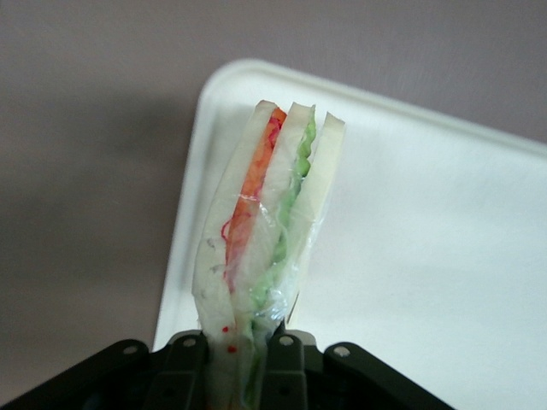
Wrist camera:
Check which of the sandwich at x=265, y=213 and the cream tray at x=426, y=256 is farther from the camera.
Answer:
the cream tray
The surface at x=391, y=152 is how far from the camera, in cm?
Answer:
23.6 cm
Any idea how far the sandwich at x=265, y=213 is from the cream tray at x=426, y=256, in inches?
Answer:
7.2 in
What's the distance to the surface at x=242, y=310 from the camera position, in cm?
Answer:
11.9 cm
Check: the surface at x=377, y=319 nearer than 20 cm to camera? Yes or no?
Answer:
no
